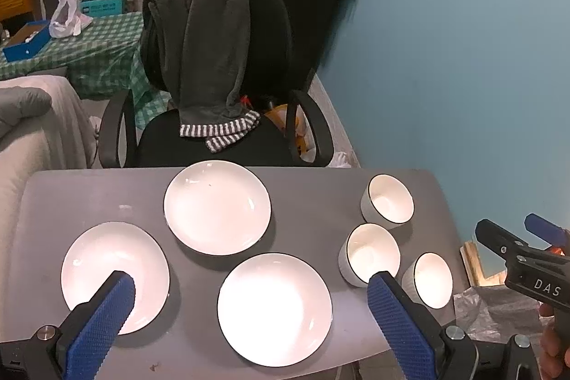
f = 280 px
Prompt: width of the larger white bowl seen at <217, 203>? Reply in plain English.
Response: roughly 6.6 inches

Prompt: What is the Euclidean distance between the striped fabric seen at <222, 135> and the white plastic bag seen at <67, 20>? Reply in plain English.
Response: Close to 51.8 inches.

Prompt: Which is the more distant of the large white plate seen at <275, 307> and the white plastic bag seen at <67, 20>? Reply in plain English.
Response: The white plastic bag.

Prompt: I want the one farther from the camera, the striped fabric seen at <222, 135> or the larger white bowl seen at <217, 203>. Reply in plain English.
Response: The striped fabric is farther.

